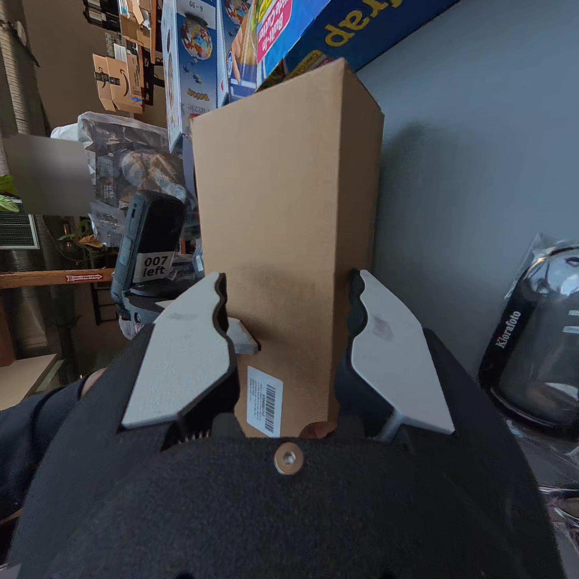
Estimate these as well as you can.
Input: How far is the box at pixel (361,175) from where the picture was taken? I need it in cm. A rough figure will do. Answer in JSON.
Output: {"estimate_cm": 13}
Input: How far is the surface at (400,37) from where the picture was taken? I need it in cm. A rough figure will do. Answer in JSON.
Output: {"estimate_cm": 14}
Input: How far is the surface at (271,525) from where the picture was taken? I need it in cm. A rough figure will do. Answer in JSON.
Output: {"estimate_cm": 4}
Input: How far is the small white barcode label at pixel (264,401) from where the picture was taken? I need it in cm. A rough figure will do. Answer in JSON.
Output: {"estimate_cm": 16}
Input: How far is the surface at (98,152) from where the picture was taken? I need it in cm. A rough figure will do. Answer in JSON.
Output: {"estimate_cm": 45}
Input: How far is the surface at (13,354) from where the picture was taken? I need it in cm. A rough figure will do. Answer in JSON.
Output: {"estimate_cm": 362}
